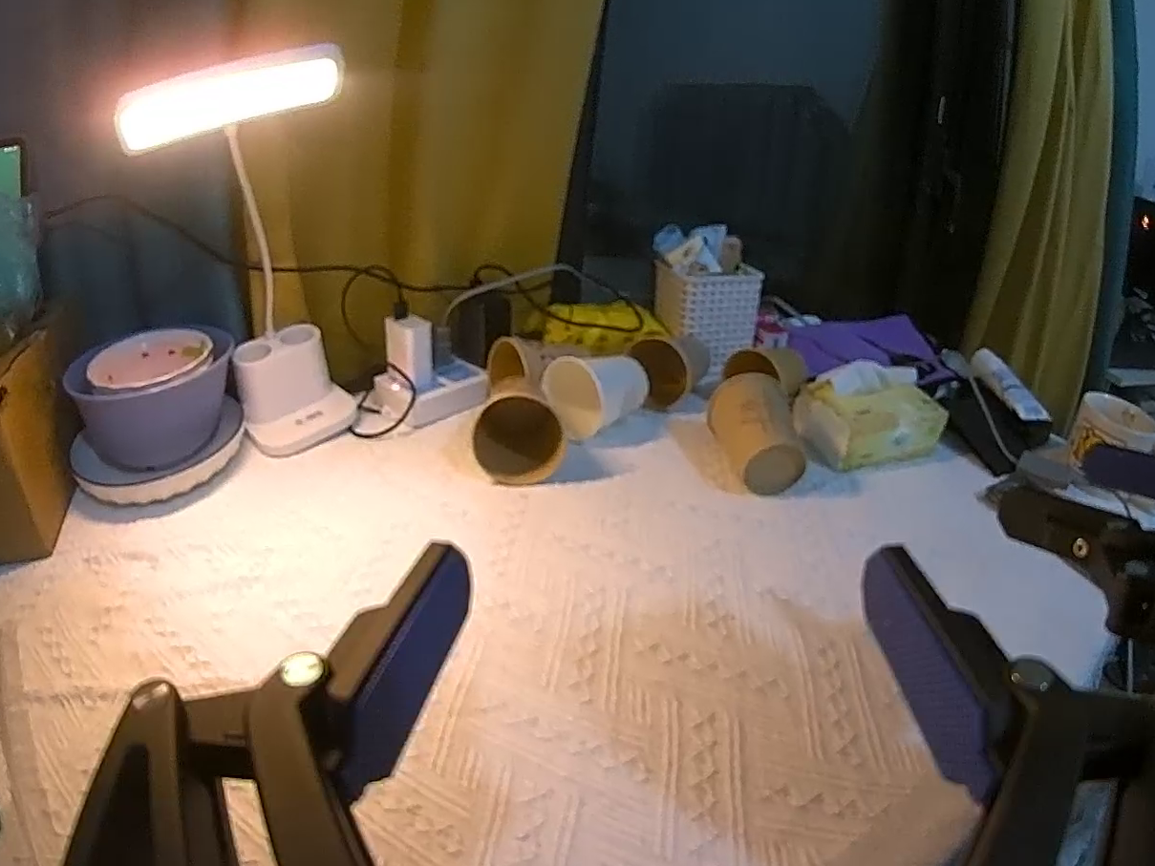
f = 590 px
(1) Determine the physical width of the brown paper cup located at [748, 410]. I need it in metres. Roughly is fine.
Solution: Roughly 0.06 m.
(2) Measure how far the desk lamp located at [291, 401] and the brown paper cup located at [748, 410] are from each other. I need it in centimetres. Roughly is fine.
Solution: Best guess: 39 cm.
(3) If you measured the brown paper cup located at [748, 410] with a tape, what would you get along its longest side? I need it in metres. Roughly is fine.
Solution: around 0.10 m
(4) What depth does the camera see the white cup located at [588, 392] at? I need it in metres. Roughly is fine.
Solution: The depth is 0.48 m.
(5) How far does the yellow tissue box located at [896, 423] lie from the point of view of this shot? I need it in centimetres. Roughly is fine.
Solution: 48 cm from the camera.
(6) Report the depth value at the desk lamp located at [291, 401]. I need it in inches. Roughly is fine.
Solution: The desk lamp located at [291, 401] sits about 17 in away.
